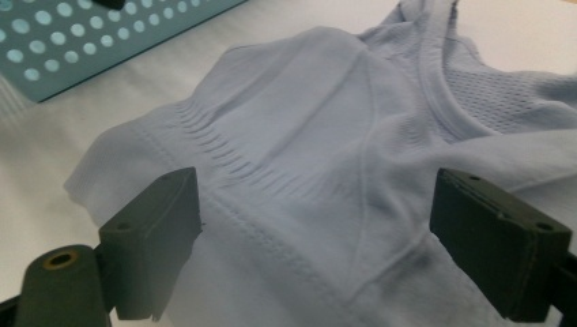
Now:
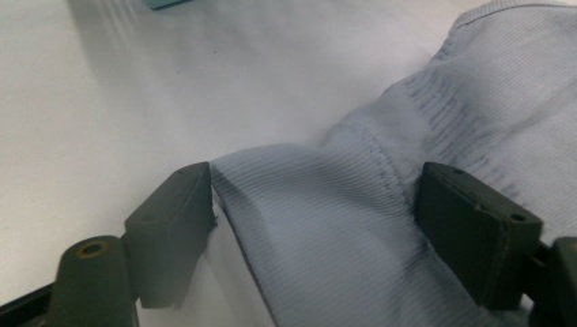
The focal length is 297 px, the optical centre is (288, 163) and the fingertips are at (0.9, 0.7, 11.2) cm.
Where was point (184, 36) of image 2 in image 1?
[61, 114]
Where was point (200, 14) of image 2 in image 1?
[74, 97]
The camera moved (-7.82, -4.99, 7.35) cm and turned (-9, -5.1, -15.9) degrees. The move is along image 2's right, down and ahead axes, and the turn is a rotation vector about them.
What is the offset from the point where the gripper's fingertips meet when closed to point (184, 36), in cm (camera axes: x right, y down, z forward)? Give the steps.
In image 1: (61, 114)
Lens distortion: small
Without the rotation = (61, 114) rotated by (9, 5.1, 15.9) degrees = (117, 12)
Parallax in x = 117 - 184 = -67 px
Pixels from centre = 117 - 288 = -171 px
Depth = (focal length * move right - pixels from centre * move ahead) / parallax = (297 * (-7.82) - (-171) * 7.35) / (-67) = (-2322.54 - (-1256.85)) / (-67) = -1065.69 / (-67) = 15.9 cm
Right of the camera = (x - centre x) * depth / focal length = (184 - 288) * 15.9 / 297 = -5.6 cm
Down from the camera = (y - centre y) * depth / focal length = (36 - 163) * 15.9 / 297 = -6.8 cm
Offset = (right, down, depth) - fingertips = (-5.6, -6.8, 15.9) - (0.9, 0.7, 11.2) = (-6.5, -7.5, 4.7) cm
Between the fingers? no
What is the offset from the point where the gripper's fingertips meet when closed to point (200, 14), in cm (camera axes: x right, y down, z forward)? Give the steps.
In image 1: (74, 97)
Lens distortion: small
Without the rotation = (74, 97) rotated by (9, 5.1, 15.9) degrees = (132, -3)
Parallax in x = 132 - 200 = -68 px
Pixels from centre = 132 - 288 = -156 px
Depth = (focal length * move right - pixels from centre * move ahead) / parallax = (297 * (-7.82) - (-156) * 7.35) / (-68) = (-2322.54 - (-1146.6)) / (-68) = -1175.94 / (-68) = 17.3 cm
Right of the camera = (x - centre x) * depth / focal length = (200 - 288) * 17.3 / 297 = -5.1 cm
Down from the camera = (y - centre y) * depth / focal length = (14 - 163) * 17.3 / 297 = -8.7 cm
Offset = (right, down, depth) - fingertips = (-5.1, -8.7, 17.3) - (0.9, 0.7, 11.2) = (-6.0, -9.4, 6.1) cm
Between the fingers? no
